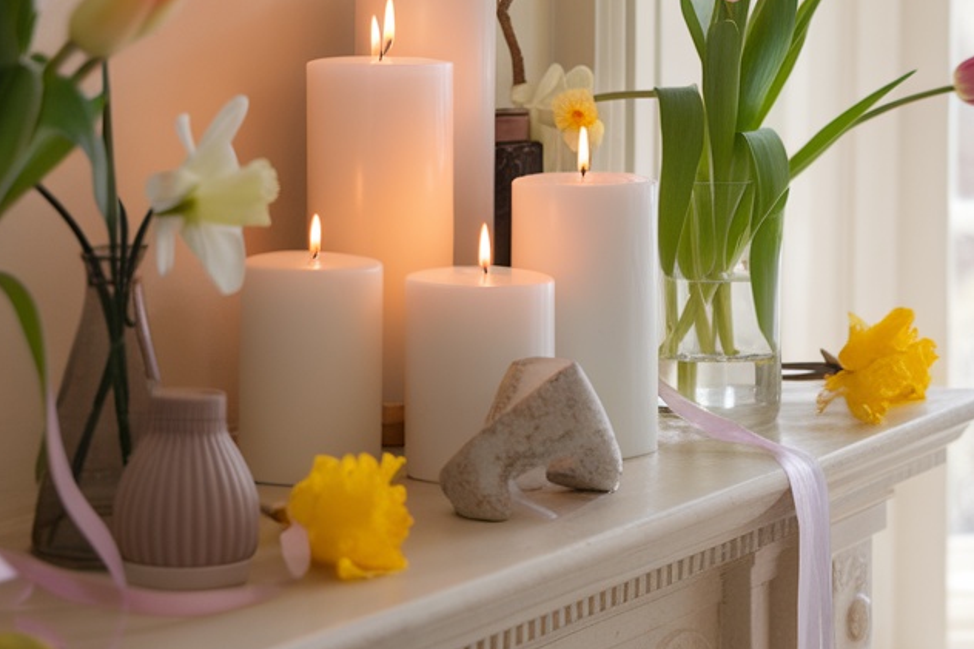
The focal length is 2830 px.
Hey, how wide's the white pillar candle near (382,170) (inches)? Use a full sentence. From the image, the width of the white pillar candle near (382,170) is estimated at 2.7 in.
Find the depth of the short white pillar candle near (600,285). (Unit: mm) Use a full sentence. The short white pillar candle near (600,285) sits 1368 mm from the camera.
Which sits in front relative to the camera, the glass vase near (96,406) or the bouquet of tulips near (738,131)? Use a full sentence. Between the glass vase near (96,406) and the bouquet of tulips near (738,131), the one more in the foreground is the glass vase.
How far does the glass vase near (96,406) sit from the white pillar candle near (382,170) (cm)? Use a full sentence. In the real scene, the white pillar candle near (382,170) and the glass vase near (96,406) are separated by 21.5 cm, point to point.
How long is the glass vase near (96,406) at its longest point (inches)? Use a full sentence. The maximum extent of the glass vase near (96,406) is roughly 5.5 in.
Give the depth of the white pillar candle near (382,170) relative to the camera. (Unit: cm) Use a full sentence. The camera is separated from the white pillar candle near (382,170) by 137.4 cm.
